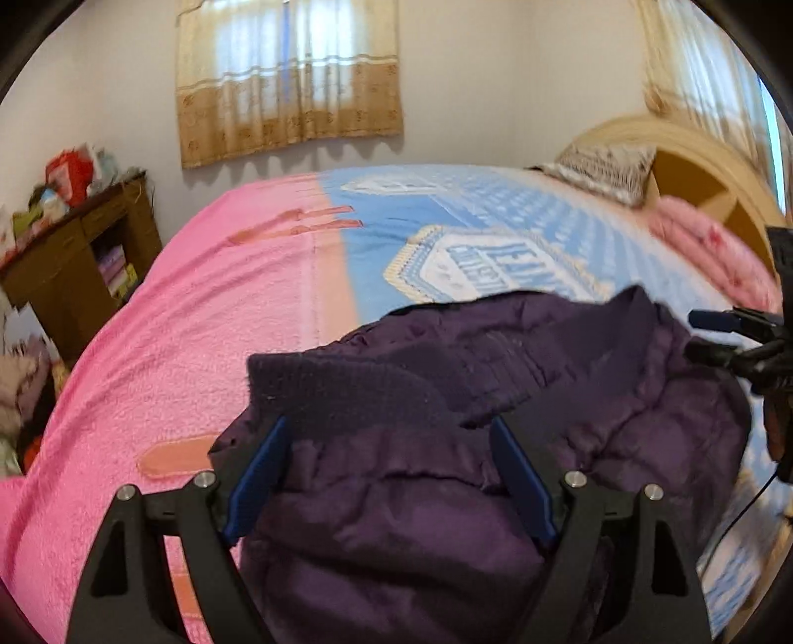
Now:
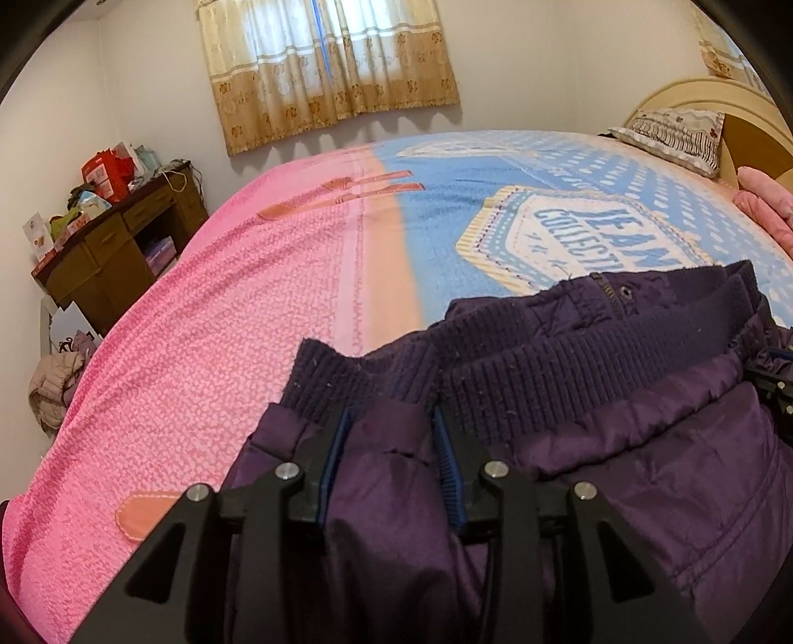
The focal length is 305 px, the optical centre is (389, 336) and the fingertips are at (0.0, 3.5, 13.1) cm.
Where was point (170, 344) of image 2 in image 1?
[173, 336]
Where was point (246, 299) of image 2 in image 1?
[231, 306]
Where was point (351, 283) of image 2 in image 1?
[309, 297]
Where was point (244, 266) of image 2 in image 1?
[226, 281]
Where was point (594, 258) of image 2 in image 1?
[487, 282]
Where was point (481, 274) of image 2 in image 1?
[400, 294]
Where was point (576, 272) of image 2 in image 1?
[469, 293]
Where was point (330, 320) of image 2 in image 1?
[297, 322]
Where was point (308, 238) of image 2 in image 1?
[274, 263]
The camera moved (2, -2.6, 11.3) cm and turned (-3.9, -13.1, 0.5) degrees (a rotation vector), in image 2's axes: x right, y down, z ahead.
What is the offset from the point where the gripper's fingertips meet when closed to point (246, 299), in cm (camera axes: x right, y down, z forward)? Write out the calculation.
In image 1: (231, 306)
Lens distortion: too large to triangulate
Estimated depth ≈ 26.3 cm
Right of the camera ≈ -13.4 cm
Down from the camera ≈ -3.5 cm
From the fingertips = (right, down, depth) - fingertips = (-13.4, -3.5, 26.3) - (0.0, 3.5, 13.1) = (-13.4, -7.0, 13.2) cm
Between the fingers? no
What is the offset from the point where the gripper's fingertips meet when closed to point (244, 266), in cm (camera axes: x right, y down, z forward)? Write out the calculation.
In image 1: (226, 281)
Lens distortion: too large to triangulate
Estimated depth ≈ 29.7 cm
Right of the camera ≈ -15.6 cm
Down from the camera ≈ -7.6 cm
From the fingertips = (right, down, depth) - fingertips = (-15.6, -7.6, 29.7) - (0.0, 3.5, 13.1) = (-15.6, -11.1, 16.6) cm
Between the fingers? no
